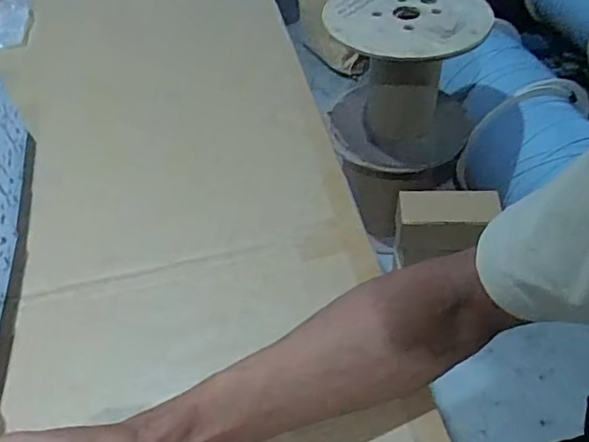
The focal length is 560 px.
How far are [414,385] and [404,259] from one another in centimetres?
80.3

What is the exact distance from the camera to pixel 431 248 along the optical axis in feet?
3.872

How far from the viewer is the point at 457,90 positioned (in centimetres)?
140.0

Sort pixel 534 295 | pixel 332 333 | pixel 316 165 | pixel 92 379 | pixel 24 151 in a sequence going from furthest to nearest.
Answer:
pixel 24 151 → pixel 316 165 → pixel 92 379 → pixel 332 333 → pixel 534 295

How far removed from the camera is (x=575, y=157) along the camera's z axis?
119.9 cm

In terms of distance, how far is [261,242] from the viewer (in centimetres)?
54.7

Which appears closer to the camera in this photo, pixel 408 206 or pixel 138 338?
pixel 138 338

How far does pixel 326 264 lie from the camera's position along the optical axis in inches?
20.61

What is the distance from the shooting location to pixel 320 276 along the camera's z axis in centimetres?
51.4

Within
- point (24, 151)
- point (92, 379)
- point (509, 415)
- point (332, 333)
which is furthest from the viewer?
point (509, 415)

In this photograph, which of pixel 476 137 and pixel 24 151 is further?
pixel 476 137

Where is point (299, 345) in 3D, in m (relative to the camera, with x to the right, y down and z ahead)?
(0.004, 0.087, 0.390)

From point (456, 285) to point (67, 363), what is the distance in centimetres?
32.4

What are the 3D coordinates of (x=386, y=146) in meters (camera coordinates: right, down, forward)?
(0.207, -0.167, 1.249)

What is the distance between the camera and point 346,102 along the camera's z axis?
136.8cm

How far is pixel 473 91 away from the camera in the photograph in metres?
1.383

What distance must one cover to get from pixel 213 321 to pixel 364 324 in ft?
0.514

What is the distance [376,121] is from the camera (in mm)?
1215

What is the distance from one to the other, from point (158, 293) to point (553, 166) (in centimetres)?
99.2

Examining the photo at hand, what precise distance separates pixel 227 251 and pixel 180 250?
48mm

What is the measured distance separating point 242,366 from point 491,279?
17.8cm

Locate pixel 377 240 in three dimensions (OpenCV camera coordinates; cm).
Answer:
(21.3, 5.1, 142.8)

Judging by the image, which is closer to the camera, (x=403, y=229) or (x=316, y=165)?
(x=316, y=165)
